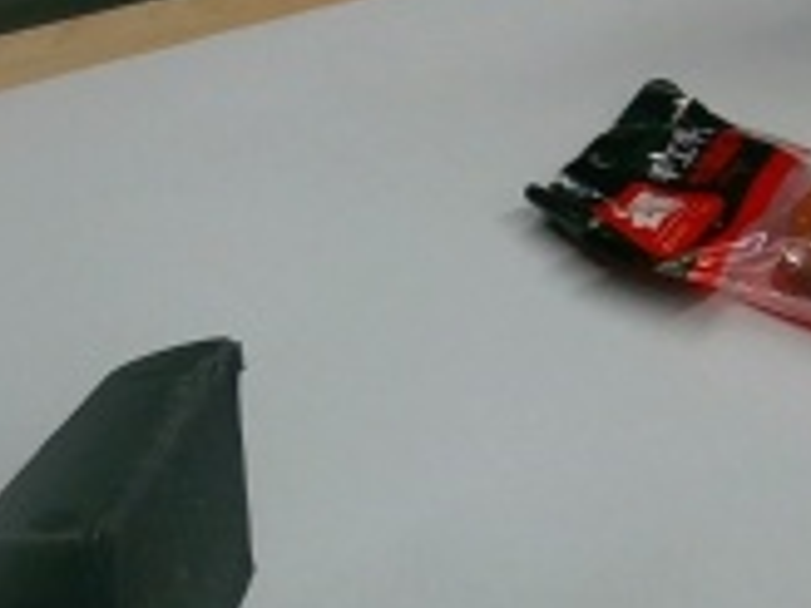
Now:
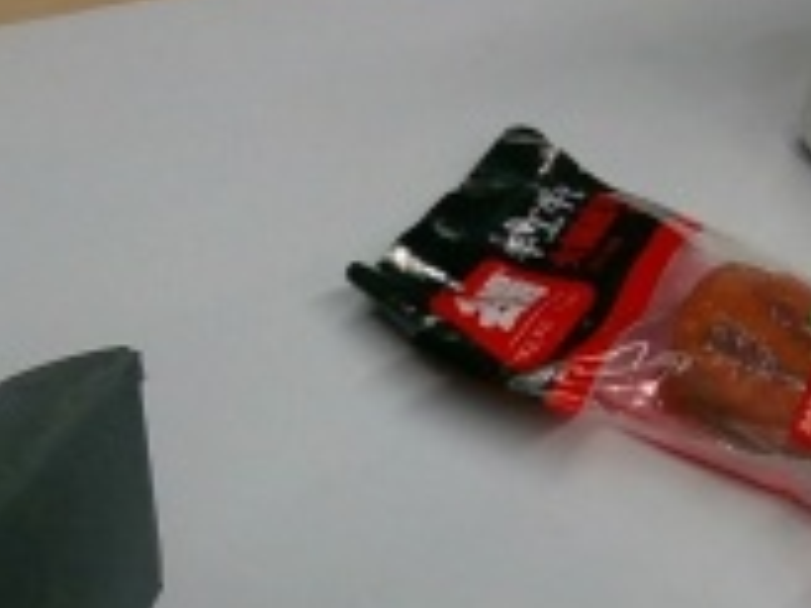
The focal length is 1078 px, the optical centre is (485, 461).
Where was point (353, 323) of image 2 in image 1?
[532, 232]
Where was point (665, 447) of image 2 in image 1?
[782, 315]
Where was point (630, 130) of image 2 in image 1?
[752, 81]
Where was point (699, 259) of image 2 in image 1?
out of view
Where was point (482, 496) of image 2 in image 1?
[637, 353]
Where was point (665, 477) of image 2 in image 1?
[785, 340]
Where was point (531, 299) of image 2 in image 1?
[672, 208]
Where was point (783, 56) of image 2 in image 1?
out of view
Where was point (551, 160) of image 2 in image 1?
[684, 106]
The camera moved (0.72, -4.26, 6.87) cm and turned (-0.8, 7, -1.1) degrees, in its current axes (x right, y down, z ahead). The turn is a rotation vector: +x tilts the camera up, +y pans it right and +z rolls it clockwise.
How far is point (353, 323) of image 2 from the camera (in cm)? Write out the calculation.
In image 1: (532, 232)
Lens distortion: small
Corrected for the turn = (532, 232) rotated by (0.8, -7, 1.1) degrees = (405, 215)
Disparity in y = 215 - 323 = -108 px
Pixels from centre = 215 - 461 = -246 px
Depth = (focal length * move down - pixels from centre * move ahead) / disparity = (1078 * (-4.26) - (-246) * 6.87) / (-108) = (-4592.28 - (-1690.02)) / (-108) = -2902.26 / (-108) = 26.9 cm
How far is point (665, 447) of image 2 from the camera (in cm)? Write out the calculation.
In image 1: (782, 315)
Lens distortion: small
Corrected for the turn = (782, 315) rotated by (0.8, -7, 1.1) degrees = (647, 308)
Disparity in y = 308 - 447 = -139 px
Pixels from centre = 308 - 461 = -153 px
Depth = (focal length * move down - pixels from centre * move ahead) / disparity = (1078 * (-4.26) - (-153) * 6.87) / (-139) = (-4592.28 - (-1051.11)) / (-139) = -3541.17 / (-139) = 25.5 cm
